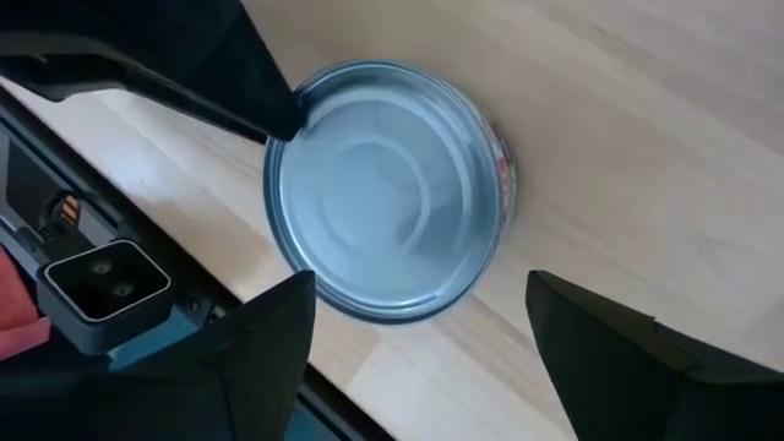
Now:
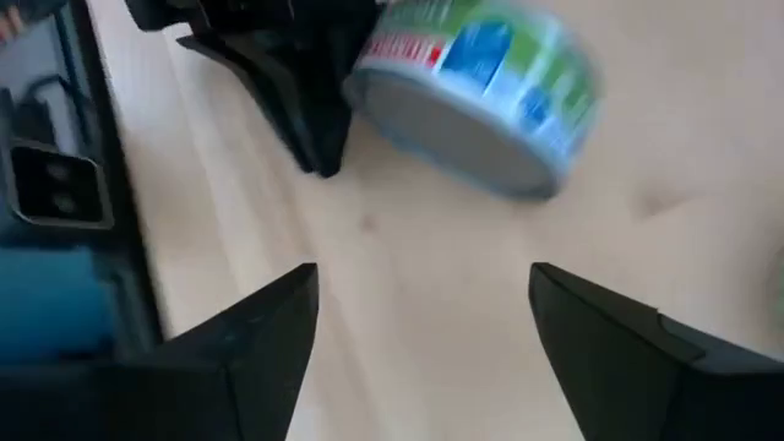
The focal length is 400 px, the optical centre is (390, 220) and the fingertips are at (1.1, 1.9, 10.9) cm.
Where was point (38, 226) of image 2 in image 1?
[117, 319]
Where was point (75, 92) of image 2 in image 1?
[82, 194]
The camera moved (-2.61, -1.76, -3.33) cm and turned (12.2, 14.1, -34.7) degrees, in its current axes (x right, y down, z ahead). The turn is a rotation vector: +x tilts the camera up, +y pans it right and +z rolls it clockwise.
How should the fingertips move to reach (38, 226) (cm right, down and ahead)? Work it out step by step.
In image 1: (117, 319)
Lens distortion: small
With the camera's turn undone = (117, 319) rotated by (-12.2, -14.1, 34.7) degrees = (-111, 181)
Parallax in x = -111 - 38 = -149 px
Pixels from centre = -111 - 390 = -501 px
Depth = (focal length * move right - pixels from centre * move ahead) / parallax = (400 * (-2.61) - (-501) * (-3.33)) / (-149) = (-1044 - 1668.33) / (-149) = -2712.33 / (-149) = 18.2 cm
Right of the camera ≈ -16.2 cm
Down from the camera ≈ 0.3 cm
From the fingertips = (right, down, depth) - fingertips = (-16.2, 0.3, 18.2) - (1.1, 1.9, 10.9) = (-17.3, -1.6, 7.3) cm
Would closing now pinch that exact spot? no
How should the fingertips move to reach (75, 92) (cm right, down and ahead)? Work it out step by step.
In image 1: (82, 194)
Lens distortion: small
With the camera's turn undone = (82, 194) rotated by (-12.2, -14.1, 34.7) degrees = (-23, 40)
Parallax in x = -23 - 75 = -98 px
Pixels from centre = -23 - 390 = -413 px
Depth = (focal length * move right - pixels from centre * move ahead) / parallax = (400 * (-2.61) - (-413) * (-3.33)) / (-98) = (-1044 - 1375.29) / (-98) = -2419.29 / (-98) = 24.7 cm
Right of the camera ≈ -19.7 cm
Down from the camera ≈ -8.0 cm
From the fingertips = (right, down, depth) - fingertips = (-19.7, -8.0, 24.7) - (1.1, 1.9, 10.9) = (-20.8, -9.9, 13.8) cm
Would closing now pinch that exact spot? no
